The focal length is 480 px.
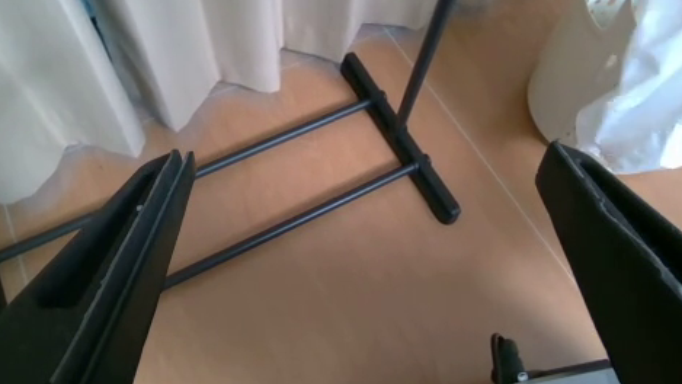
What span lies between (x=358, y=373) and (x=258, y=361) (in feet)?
0.523

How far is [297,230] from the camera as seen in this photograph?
0.855 m

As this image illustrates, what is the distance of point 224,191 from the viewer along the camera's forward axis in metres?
0.873

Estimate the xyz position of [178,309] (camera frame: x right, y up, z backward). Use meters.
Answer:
(-0.267, -0.191, -0.776)

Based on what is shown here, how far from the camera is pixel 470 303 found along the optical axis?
0.825 meters

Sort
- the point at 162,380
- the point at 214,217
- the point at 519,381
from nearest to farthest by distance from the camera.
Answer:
the point at 519,381 < the point at 162,380 < the point at 214,217

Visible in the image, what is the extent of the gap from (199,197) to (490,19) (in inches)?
31.27

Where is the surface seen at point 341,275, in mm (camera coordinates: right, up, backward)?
(-1, -143, -825)

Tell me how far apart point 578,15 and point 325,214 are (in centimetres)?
53.7

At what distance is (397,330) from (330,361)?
0.396 feet

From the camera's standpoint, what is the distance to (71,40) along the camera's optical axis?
0.603 meters

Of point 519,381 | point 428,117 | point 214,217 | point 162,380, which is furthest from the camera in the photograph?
point 428,117

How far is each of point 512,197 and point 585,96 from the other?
22.0 cm

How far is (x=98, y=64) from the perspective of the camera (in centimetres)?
65.3

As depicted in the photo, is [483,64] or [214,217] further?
[483,64]

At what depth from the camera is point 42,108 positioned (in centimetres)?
74.7

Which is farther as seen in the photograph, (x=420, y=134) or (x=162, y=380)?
(x=420, y=134)

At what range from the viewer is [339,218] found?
87.2 centimetres

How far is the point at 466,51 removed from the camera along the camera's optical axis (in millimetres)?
1081

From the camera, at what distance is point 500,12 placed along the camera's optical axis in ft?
3.774

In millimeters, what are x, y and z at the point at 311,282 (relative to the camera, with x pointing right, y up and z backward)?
(-51, -154, -816)

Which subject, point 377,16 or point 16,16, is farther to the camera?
point 377,16

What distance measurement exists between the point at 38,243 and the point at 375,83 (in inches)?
27.67
